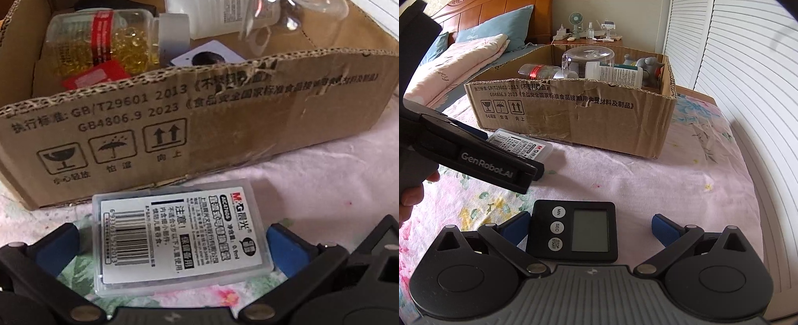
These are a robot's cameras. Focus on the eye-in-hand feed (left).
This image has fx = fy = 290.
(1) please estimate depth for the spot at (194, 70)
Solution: The depth is 11.1 centimeters.
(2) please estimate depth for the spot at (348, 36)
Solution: The depth is 19.7 centimeters.
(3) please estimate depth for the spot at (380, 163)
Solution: The depth is 19.3 centimeters.
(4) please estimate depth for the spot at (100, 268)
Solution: The depth is 13.0 centimeters.
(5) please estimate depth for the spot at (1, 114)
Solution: The depth is 9.2 centimeters.
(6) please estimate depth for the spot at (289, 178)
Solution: The depth is 17.8 centimeters.
